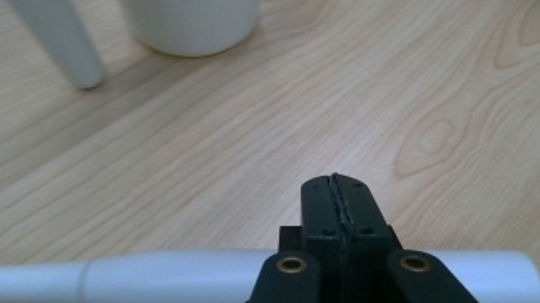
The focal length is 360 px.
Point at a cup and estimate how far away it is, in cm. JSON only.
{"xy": [189, 20], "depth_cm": 16.2}
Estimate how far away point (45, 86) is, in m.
0.169
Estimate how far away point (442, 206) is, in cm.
15.7
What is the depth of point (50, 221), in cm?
14.0
